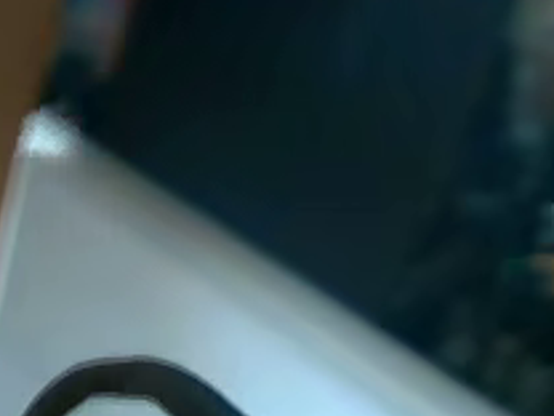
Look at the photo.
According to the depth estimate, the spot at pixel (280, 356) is 782 mm from the camera.
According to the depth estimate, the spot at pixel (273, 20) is 945 mm from the camera.
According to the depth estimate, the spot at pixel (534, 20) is 742 mm from the camera.
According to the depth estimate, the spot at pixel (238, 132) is 962 mm from the camera.
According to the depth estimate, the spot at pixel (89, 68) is 1094 mm from the camera.
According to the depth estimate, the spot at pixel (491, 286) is 737 mm from the camera.
